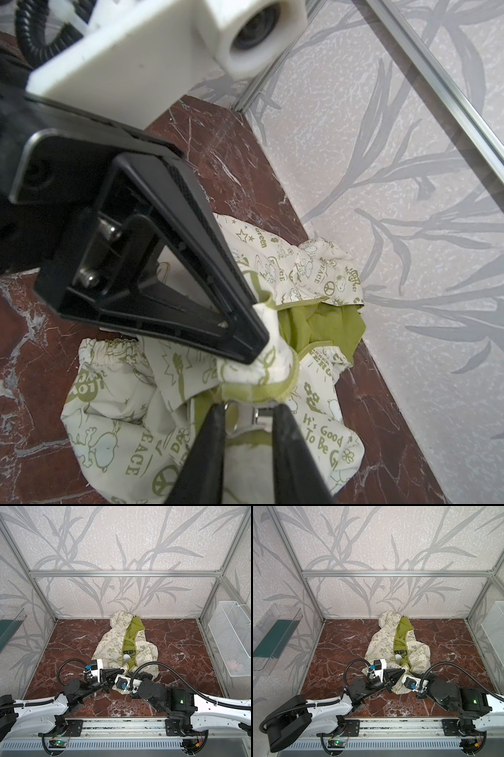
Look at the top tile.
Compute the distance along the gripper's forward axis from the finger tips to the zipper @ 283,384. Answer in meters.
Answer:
0.019 m
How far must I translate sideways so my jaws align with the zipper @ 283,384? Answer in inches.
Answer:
right by 0.6 in
